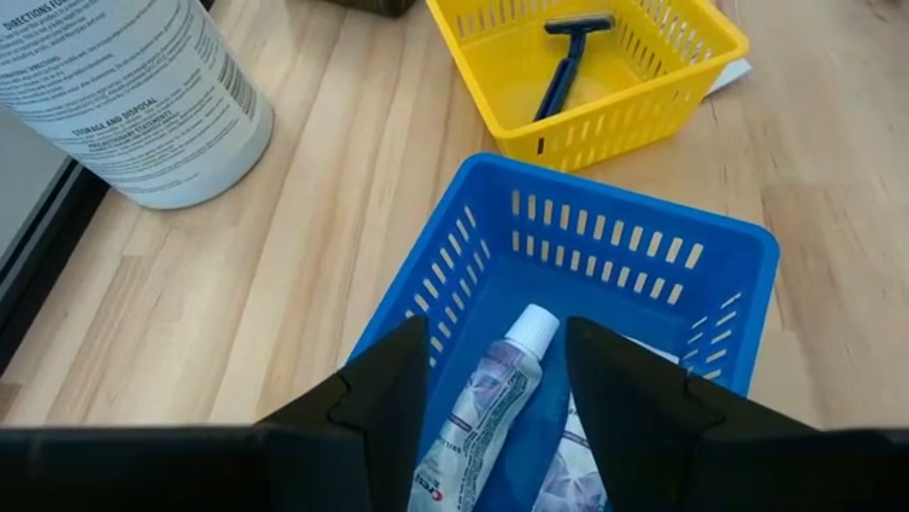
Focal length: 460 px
Along the gripper's pointing direction, how far is the fingertip plane from the yellow bin at 655,61? Answer in a sentence. Answer: Only counting the approach direction, the yellow bin at 655,61 is forward of the fingertip plane by 16.5 cm.
In the wrist view, how should the gripper be shifted to sit in line with the yellow bin at 655,61? Answer in a sentence. Answer: In the wrist camera view, aligning the jaws with the yellow bin at 655,61 takes a move of 9.3 cm right and 7.1 cm up.
Euclidean distance, fingertips → the blue bin at 541,236? Answer in a sentence. Answer: The distance separating the blue bin at 541,236 from the fingertips is 9.8 cm.
